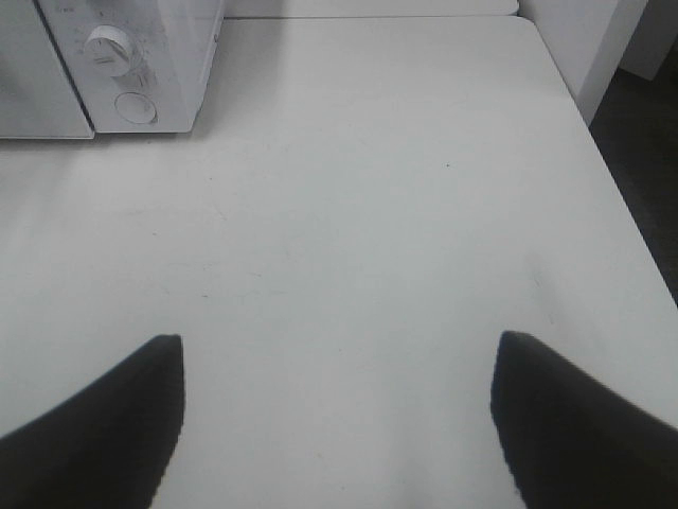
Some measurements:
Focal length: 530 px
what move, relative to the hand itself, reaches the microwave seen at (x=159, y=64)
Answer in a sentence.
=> The displacement from the fingertips to the microwave seen at (x=159, y=64) in the end-effector frame is 0.146m to the left, 0.045m up and 0.381m forward.
